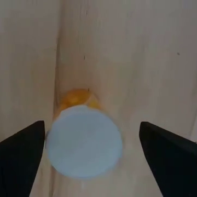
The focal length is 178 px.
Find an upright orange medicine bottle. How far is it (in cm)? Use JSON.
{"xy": [83, 140], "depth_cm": 9.8}
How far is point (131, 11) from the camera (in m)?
0.141
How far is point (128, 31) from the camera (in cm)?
14.6
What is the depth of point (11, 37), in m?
0.144
